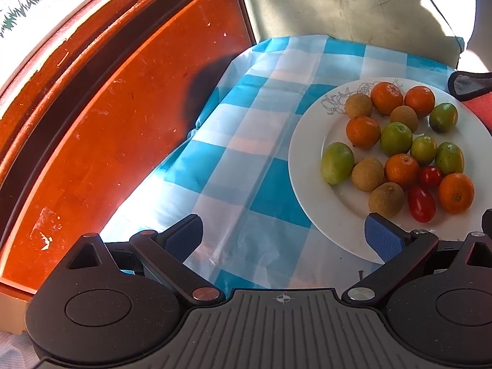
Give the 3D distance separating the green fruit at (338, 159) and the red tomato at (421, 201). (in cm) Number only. 7.4
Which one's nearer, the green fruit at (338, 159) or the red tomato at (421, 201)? red tomato
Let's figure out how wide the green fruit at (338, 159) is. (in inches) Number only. 1.0
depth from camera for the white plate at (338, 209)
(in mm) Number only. 203
